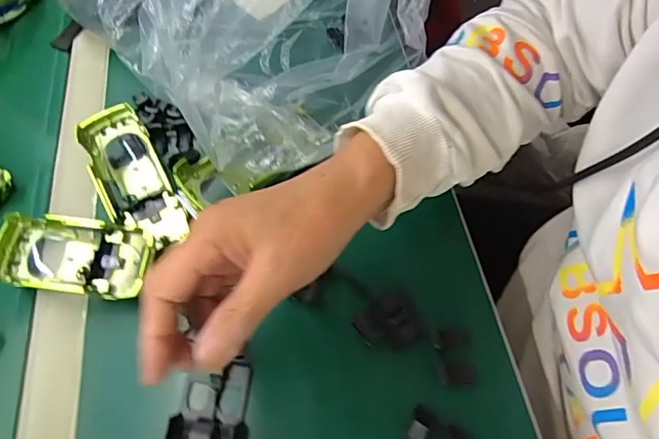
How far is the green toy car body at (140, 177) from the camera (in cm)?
41.4
